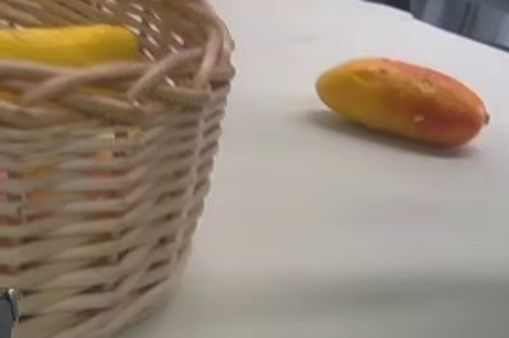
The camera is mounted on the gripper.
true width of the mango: 4.5 centimetres
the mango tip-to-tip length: 11.0 centimetres
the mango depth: 45.8 centimetres
